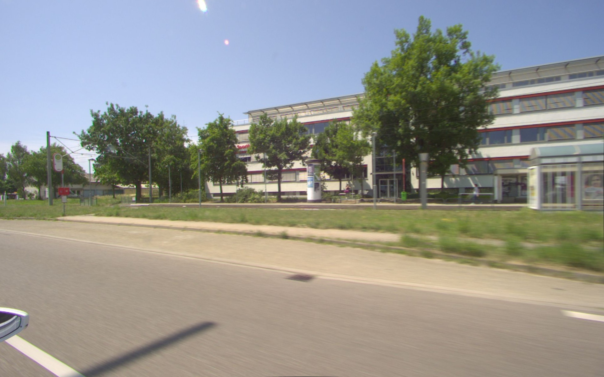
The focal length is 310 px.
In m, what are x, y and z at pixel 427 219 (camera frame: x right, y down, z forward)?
(5.17, 0.99, 12.71)

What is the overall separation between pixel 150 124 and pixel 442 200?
3756 cm

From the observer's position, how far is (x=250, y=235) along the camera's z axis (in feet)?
35.5

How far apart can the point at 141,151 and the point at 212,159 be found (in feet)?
58.5

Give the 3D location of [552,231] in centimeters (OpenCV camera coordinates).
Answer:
(707, 101, 872)

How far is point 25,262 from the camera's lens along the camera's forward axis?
7429mm

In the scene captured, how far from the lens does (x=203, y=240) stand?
10066 millimetres

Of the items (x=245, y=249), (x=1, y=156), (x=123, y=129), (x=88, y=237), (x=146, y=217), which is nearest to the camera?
(x=245, y=249)

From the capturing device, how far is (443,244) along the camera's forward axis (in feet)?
23.1

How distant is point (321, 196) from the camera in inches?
1526

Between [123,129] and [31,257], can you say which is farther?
[123,129]

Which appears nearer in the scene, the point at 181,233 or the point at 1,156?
the point at 181,233

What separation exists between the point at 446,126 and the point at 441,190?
11536 mm

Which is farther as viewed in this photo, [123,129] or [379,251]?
[123,129]

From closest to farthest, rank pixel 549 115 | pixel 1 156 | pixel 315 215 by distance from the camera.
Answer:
pixel 315 215 → pixel 549 115 → pixel 1 156

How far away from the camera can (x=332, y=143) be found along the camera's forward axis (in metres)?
38.4

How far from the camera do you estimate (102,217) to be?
18.5 m

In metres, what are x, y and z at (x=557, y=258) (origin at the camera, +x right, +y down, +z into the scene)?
(4.84, 1.18, 5.85)

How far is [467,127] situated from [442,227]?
761 inches

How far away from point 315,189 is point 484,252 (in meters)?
24.8

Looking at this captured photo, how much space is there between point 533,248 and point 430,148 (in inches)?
866

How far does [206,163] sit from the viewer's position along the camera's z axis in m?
36.2

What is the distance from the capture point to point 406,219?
12503 mm
